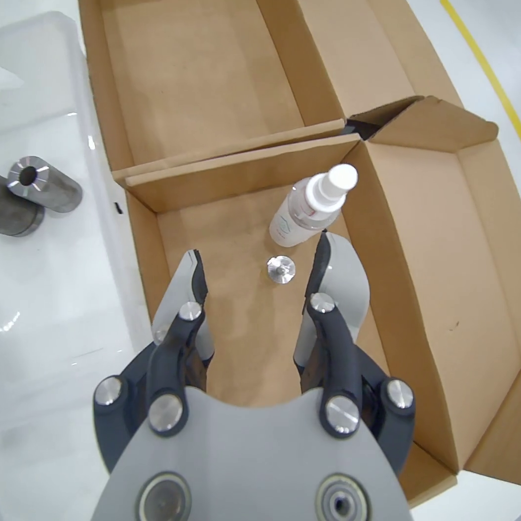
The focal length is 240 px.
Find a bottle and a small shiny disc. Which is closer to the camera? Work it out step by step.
Bottle: at (309, 209), depth ≈ 15.5 cm
Small shiny disc: at (280, 271), depth ≈ 24.4 cm
Comparison: 15.5 < 24.4
Closer to the camera: bottle
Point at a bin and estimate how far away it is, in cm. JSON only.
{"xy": [17, 74], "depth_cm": 19.6}
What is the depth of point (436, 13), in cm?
117.0
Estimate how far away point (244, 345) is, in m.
0.24
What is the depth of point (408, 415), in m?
0.06
